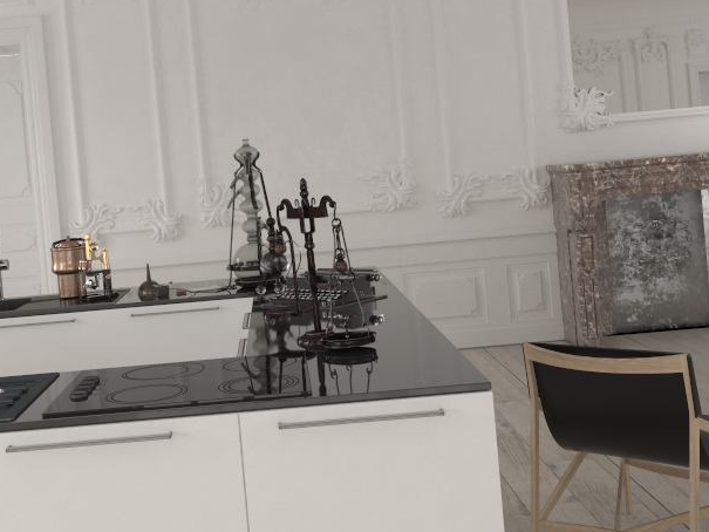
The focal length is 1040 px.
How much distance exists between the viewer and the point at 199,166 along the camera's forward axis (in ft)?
23.6

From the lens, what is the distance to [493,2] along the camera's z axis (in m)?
7.26

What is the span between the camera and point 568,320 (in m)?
7.35

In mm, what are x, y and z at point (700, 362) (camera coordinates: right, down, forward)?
(2071, 570, 6518)

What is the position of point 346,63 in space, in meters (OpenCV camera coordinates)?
(-0.06, -1.42, 7.22)

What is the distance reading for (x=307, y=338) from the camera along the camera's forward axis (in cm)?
307

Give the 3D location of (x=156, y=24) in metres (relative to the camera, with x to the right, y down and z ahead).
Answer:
(-1.39, -1.70, 7.08)

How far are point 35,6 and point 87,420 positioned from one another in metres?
5.39

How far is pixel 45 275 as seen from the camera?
23.6 feet

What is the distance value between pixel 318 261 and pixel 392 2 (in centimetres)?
189

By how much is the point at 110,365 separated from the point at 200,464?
2.11 m

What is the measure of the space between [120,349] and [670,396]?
2245mm

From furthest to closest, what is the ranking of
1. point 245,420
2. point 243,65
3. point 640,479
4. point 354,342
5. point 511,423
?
1. point 243,65
2. point 511,423
3. point 640,479
4. point 354,342
5. point 245,420

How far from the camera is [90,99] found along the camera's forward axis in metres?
7.10

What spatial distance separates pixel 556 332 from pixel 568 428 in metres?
4.07

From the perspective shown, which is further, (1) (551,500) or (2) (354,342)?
(1) (551,500)

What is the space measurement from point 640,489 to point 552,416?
1040 millimetres

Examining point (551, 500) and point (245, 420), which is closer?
point (245, 420)

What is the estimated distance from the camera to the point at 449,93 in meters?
7.30

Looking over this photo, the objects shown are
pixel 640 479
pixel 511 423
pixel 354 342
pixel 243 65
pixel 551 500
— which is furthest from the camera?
pixel 243 65

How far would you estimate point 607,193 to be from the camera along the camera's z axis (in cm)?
698

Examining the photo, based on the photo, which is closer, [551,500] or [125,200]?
[551,500]

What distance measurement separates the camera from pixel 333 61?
23.7 feet
